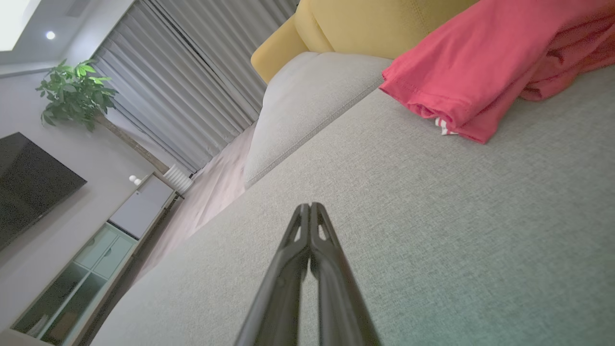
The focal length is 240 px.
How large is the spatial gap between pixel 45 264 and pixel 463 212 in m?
2.711

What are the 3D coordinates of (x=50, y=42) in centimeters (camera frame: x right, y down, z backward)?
(-306.8, -179.4, -260.7)

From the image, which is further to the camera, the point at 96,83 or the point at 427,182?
the point at 96,83

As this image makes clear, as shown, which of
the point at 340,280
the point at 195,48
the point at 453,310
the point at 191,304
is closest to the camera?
the point at 340,280

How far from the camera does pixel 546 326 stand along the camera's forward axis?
0.107 metres

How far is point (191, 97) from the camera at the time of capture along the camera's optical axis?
3.401m

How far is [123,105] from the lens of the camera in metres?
3.346

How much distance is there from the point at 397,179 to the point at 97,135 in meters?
3.804

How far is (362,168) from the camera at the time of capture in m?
0.260

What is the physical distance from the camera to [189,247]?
0.450m

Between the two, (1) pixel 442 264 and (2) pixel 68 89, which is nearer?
(1) pixel 442 264

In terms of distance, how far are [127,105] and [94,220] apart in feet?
6.430

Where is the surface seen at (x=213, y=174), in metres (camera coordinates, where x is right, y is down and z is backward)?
(-1.138, -0.214, -2.845)

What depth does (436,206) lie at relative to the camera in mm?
177

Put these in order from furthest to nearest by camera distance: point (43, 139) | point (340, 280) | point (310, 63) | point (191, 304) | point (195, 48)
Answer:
point (195, 48)
point (43, 139)
point (310, 63)
point (191, 304)
point (340, 280)

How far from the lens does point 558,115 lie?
163mm

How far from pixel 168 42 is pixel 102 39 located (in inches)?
31.34

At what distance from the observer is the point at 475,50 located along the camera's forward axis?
0.199 meters

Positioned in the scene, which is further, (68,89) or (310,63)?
(68,89)

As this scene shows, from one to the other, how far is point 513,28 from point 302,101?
62.3 centimetres

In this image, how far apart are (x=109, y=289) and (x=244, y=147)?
179.5 cm

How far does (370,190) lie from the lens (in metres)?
0.230

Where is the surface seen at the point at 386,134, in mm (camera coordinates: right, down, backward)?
(92, -68, -277)
